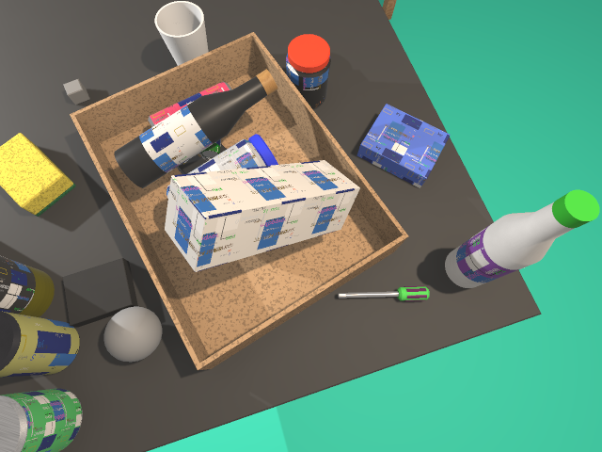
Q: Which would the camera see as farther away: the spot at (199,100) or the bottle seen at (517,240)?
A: spot at (199,100)
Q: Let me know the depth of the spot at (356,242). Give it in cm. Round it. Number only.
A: 55
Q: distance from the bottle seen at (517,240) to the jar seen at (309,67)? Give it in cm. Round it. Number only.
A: 36
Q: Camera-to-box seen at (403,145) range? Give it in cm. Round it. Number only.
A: 57
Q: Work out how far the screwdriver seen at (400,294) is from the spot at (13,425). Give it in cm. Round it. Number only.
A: 45
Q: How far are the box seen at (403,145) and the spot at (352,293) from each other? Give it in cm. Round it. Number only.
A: 24
